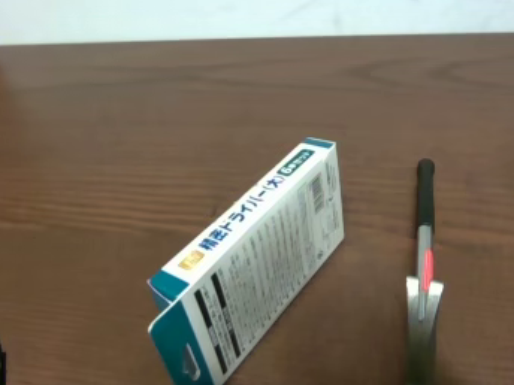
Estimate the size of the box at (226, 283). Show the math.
Physical span ≈ 14.5 cm
Endpoints: (164, 361), (336, 148)
Span in pixels = √((336 − 164)² + (361 − 148)²) = 274 px
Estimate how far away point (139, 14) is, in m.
0.630
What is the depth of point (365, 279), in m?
0.302
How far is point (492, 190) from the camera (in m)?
0.356
